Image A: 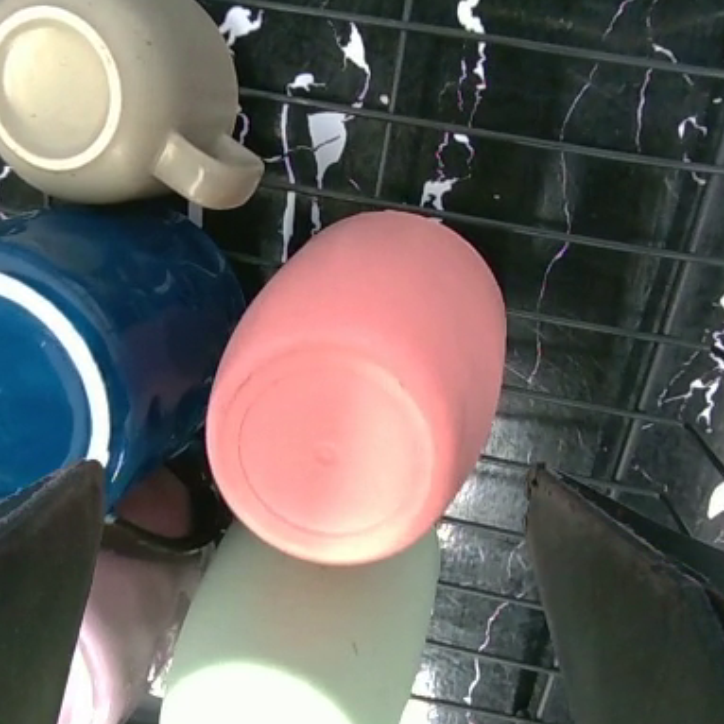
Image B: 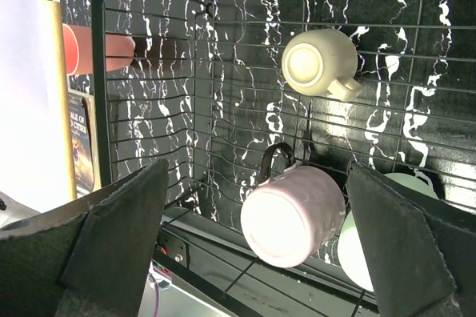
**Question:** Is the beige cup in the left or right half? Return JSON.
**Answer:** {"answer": "right"}

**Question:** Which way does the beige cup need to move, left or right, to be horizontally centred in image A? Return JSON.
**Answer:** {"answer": "right"}

